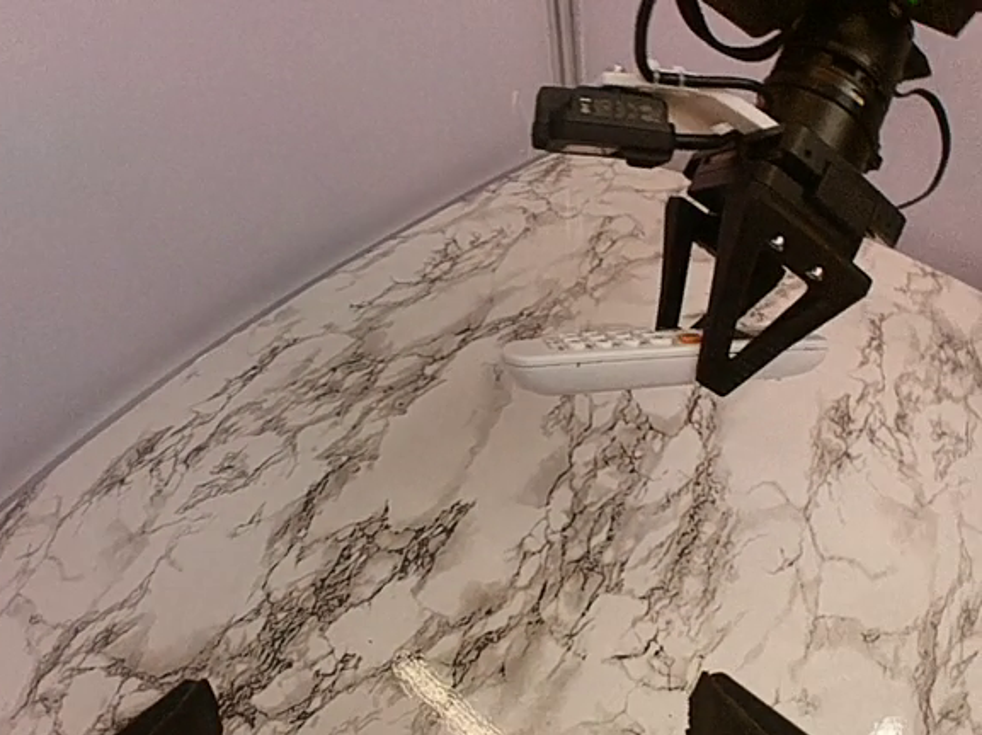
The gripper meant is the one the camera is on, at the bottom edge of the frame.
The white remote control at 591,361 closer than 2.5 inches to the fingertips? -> No.
